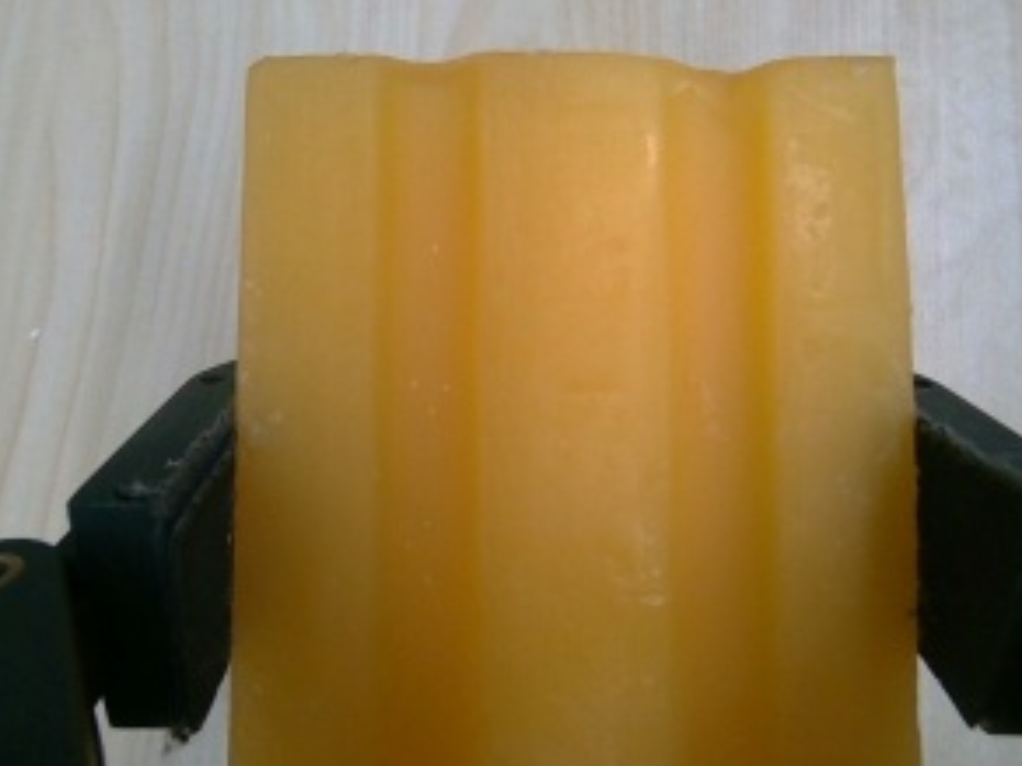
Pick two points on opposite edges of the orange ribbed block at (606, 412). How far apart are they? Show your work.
True size ≈ 6.6 cm
Opposite edges: (239, 412), (911, 412)
Size in pixels = 911 - 239 = 672 px
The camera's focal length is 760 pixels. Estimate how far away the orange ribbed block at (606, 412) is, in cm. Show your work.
Distance = focal length * true size / size in pixels = 760 * 6.6 / 672 = 7.5 cm
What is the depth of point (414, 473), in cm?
7.4
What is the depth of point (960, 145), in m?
0.199
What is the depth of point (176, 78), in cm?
22.5
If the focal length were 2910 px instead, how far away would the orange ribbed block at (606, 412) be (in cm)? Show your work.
Distance = focal length * true size / size in pixels = 2910 * 6.6 / 672 = 28.6 cm
